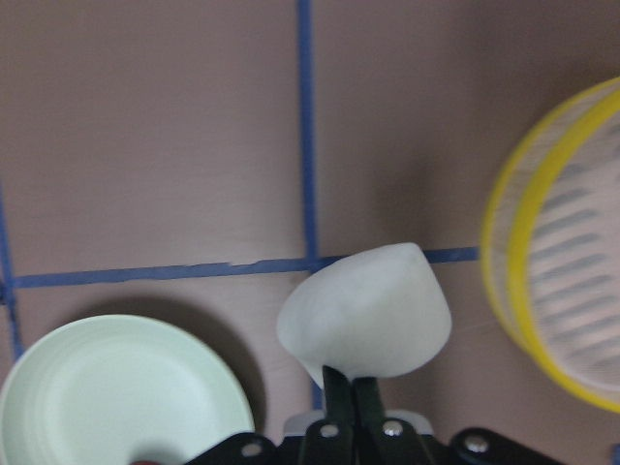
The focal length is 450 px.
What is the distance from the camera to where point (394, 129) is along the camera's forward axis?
32.1 centimetres

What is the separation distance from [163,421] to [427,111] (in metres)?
0.314

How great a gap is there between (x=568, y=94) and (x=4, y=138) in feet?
1.343

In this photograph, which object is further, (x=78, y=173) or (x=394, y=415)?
(x=78, y=173)

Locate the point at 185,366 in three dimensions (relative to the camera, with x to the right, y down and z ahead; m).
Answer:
(-0.100, 0.104, 0.352)

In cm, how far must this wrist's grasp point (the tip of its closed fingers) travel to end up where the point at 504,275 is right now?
16.6

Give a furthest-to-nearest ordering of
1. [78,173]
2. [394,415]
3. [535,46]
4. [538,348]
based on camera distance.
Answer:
[78,173]
[535,46]
[538,348]
[394,415]

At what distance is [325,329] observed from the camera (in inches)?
6.25

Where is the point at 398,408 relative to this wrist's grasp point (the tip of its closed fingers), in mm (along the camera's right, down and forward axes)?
(56, 81, 196)

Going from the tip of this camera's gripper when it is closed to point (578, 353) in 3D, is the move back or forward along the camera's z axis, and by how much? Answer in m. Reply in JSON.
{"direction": "forward", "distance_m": 0.113}

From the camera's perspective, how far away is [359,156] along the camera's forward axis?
32.6 centimetres

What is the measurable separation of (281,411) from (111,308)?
15.7cm

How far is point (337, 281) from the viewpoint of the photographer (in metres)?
0.166

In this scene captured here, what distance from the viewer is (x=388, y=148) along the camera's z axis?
1.063 ft

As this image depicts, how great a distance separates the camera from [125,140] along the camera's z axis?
0.331m

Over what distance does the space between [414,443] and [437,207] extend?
0.789 feet

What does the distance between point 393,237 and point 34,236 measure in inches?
10.83

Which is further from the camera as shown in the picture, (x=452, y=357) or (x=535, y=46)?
(x=452, y=357)

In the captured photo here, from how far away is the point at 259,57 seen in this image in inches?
12.50

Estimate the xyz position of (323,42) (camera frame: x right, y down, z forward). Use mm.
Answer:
(7, -134, 314)

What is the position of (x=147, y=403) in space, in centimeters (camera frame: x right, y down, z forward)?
(-13.2, 13.5, 35.9)

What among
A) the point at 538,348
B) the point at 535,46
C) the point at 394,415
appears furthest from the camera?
the point at 535,46

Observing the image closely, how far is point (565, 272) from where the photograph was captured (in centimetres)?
28.4

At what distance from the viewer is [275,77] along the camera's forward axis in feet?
1.047

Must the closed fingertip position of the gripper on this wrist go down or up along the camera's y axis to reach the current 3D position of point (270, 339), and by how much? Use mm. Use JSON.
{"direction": "down", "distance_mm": 25}

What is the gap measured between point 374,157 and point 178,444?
274 millimetres

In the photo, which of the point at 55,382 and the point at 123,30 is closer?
the point at 123,30
